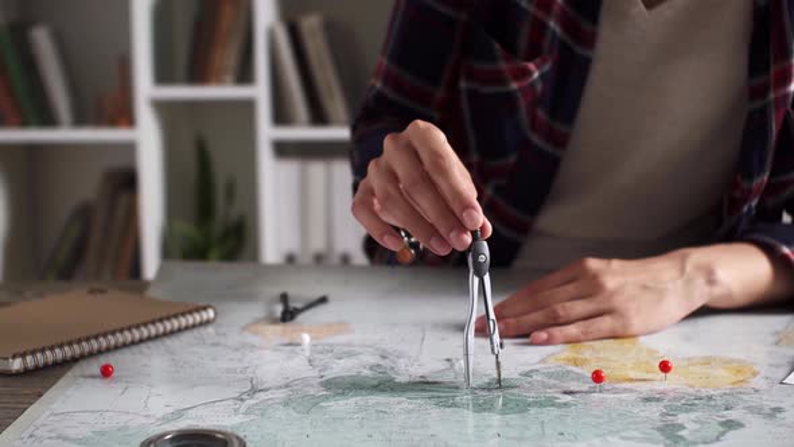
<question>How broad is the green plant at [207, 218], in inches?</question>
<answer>approximately 5.2 in</answer>
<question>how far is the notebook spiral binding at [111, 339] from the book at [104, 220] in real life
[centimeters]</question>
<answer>approximately 152.5 cm</answer>
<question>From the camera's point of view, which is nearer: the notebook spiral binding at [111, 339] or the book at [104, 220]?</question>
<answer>the notebook spiral binding</answer>
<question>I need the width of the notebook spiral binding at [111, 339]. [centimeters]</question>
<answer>approximately 1.2 cm</answer>
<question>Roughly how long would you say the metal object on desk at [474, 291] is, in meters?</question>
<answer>approximately 0.122 m</answer>
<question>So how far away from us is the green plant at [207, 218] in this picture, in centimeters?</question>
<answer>approximately 275.9 cm</answer>
